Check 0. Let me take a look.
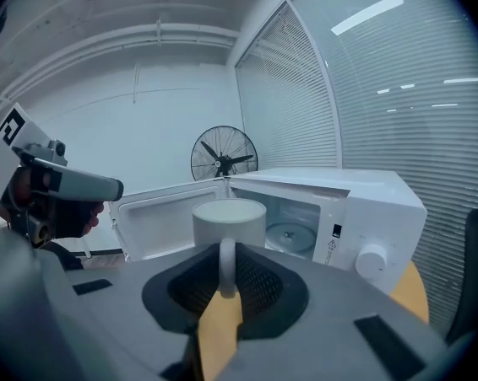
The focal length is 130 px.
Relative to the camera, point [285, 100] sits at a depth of 85 cm.
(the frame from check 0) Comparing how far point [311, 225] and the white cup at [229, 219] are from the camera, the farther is point [311, 225].
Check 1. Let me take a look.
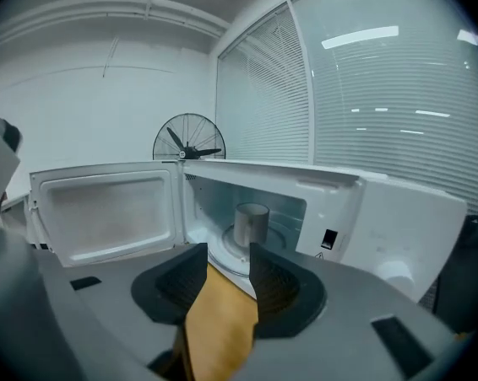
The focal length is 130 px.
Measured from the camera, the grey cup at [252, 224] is 27 cm away.
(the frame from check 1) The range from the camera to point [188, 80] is 121 cm.
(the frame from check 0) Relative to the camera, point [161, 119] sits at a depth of 129 cm.
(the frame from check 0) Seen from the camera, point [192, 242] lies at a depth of 38 cm.
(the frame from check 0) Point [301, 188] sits 22 cm from the camera.
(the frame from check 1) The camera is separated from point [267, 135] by 87 cm.
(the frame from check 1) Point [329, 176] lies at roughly 11 cm from the camera.
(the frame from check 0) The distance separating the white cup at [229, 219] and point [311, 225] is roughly 44 cm.
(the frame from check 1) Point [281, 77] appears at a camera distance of 67 cm.
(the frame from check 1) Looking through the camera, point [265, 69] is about 74 cm away.
